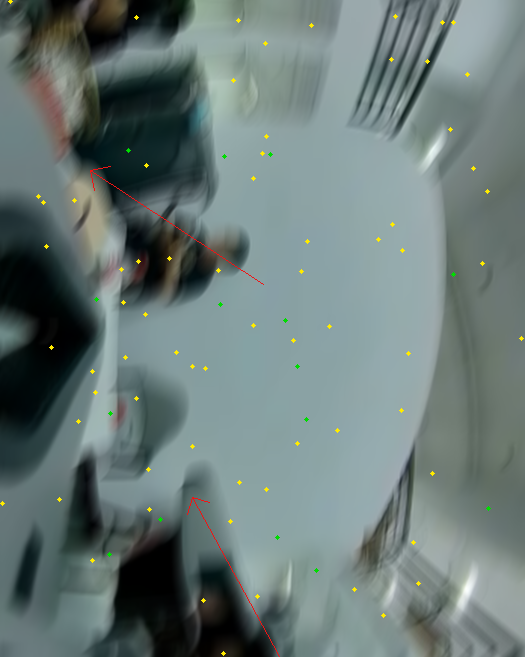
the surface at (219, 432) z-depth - 1.32m.
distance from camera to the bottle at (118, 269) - 0.46m.
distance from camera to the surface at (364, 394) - 1.49m.
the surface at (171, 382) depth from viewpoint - 1.35m.
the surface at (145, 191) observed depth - 1.14m.
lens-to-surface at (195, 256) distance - 1.35m.
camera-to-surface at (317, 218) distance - 1.76m.
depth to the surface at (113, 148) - 0.87m.
